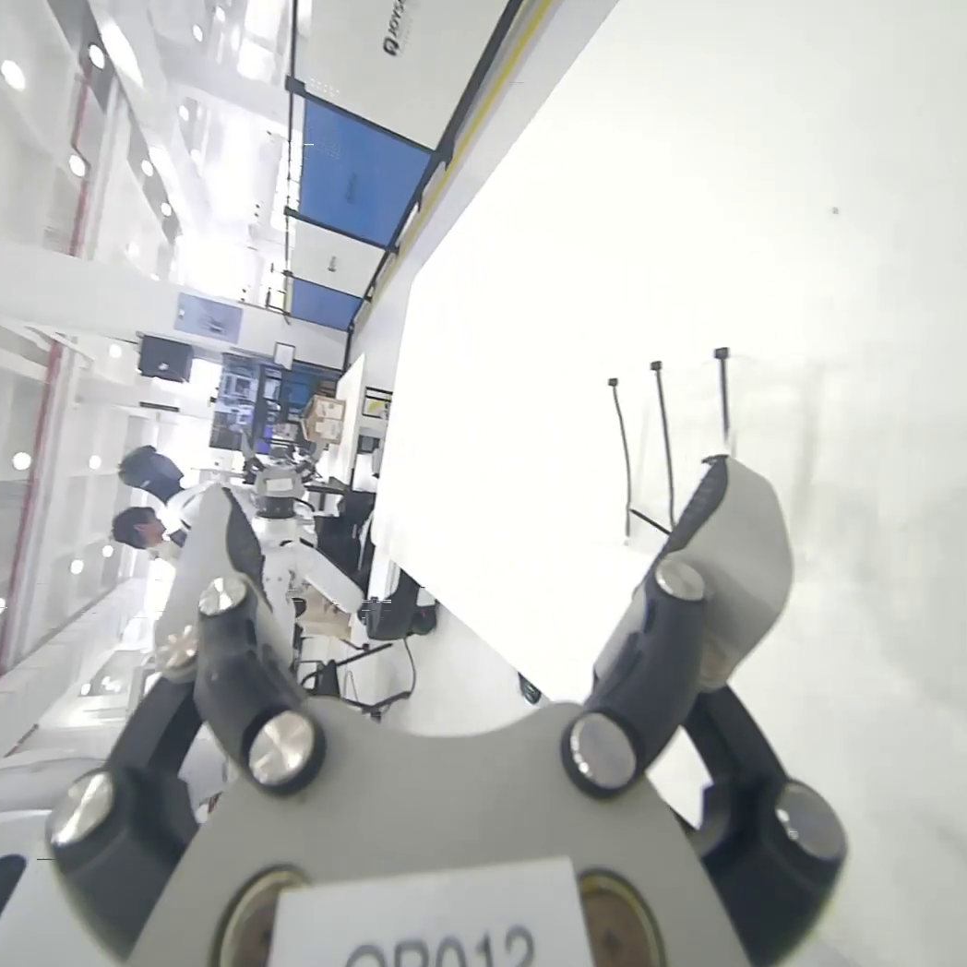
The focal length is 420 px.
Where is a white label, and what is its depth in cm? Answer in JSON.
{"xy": [513, 918], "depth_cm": 4.3}
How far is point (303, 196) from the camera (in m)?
3.248
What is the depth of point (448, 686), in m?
2.113
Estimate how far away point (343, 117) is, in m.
2.587
